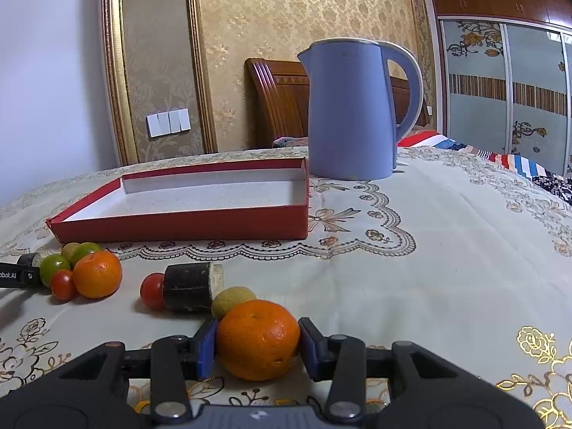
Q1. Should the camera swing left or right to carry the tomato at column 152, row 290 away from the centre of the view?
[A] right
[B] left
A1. A

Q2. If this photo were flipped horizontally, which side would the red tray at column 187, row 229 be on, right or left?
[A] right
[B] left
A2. A

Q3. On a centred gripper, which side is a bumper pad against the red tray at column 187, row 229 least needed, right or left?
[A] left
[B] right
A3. B

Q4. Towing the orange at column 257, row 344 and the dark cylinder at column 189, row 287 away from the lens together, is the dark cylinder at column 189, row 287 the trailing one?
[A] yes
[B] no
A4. B

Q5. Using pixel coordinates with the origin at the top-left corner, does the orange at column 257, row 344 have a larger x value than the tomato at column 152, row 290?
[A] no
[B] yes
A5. B

